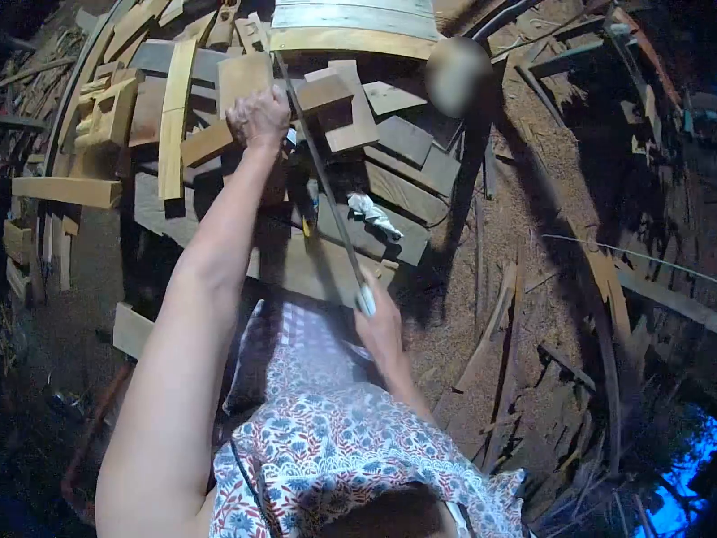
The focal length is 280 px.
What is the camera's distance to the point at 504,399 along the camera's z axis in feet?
4.360

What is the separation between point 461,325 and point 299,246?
3.897 feet

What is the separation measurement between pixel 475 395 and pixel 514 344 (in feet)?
1.201

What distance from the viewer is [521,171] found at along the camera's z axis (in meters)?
1.240

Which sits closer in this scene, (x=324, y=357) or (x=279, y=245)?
(x=324, y=357)

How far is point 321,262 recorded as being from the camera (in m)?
0.506

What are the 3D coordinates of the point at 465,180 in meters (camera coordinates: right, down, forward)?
(0.511, -0.420, 1.199)

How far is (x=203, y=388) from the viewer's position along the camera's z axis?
14.5 centimetres

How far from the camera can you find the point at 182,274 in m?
0.199

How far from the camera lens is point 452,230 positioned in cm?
123.0

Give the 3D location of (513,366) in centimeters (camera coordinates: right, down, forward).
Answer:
(91.1, 56.5, 135.8)

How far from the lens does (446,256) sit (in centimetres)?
125.9

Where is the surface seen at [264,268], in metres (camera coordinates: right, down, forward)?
(-0.178, -0.001, 0.506)

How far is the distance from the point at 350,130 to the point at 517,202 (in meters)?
1.258

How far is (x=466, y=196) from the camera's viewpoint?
1.213 metres

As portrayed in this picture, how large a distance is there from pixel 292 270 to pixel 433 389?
1.188 m

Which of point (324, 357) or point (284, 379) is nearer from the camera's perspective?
point (284, 379)

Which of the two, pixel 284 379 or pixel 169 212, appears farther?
pixel 169 212

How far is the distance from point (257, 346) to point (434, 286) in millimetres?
981

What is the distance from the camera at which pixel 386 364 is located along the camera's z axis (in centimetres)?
37.1

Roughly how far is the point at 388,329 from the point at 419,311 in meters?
0.961
